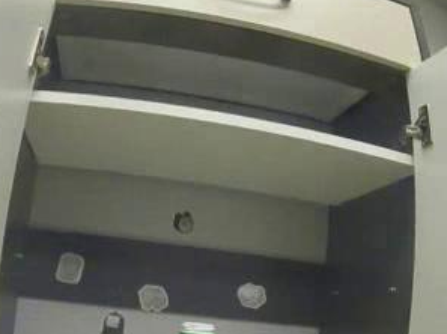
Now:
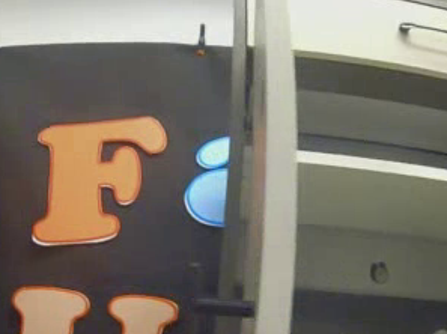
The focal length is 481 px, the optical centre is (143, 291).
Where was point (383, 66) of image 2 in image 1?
[189, 16]
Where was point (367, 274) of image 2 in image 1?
[170, 223]
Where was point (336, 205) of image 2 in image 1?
[127, 152]
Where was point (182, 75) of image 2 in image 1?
hidden
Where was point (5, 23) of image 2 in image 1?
out of view
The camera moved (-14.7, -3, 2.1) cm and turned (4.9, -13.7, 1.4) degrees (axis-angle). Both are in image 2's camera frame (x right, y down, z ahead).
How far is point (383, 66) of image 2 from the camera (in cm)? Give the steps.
Match in image 1: (189, 16)
Lens distortion: too large to triangulate
Estimated depth ~ 51.2 cm
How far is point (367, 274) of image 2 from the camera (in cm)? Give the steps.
Match in image 1: (170, 223)
Lens distortion: too large to triangulate
Estimated depth ~ 74.9 cm
